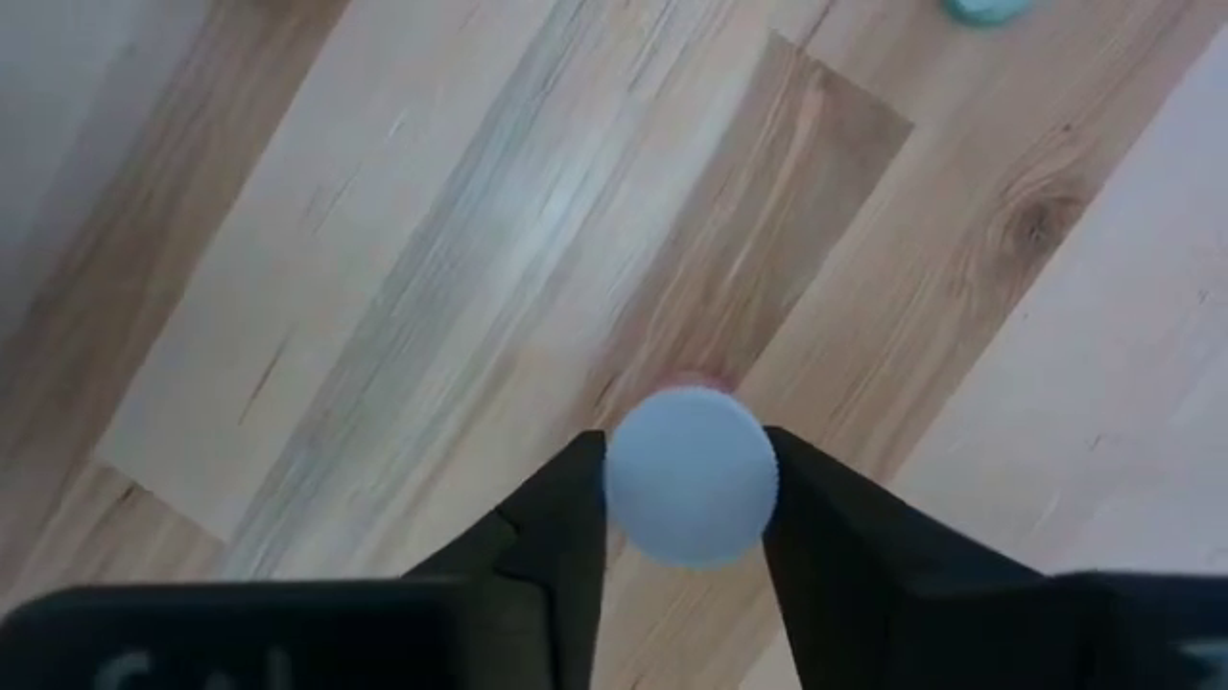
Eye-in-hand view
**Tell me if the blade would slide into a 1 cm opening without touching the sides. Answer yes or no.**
not found

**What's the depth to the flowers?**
not in this picture

**Does this frame include the white cap? Answer yes or no.**
yes

